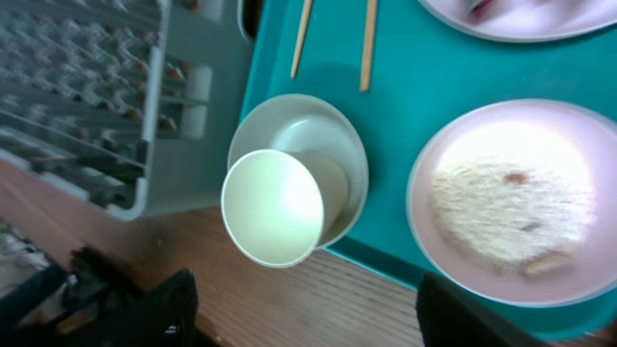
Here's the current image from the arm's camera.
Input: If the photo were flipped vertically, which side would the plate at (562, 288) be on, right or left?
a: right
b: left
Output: a
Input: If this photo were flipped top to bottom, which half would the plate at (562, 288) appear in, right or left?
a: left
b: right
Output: b
